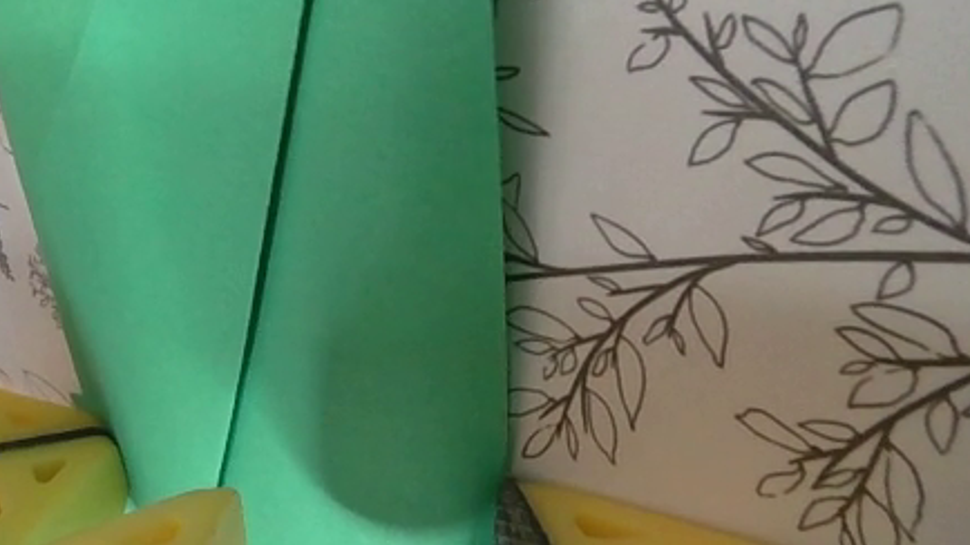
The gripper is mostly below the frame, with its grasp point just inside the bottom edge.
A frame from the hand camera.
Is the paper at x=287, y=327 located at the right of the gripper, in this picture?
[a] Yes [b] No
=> [b] No
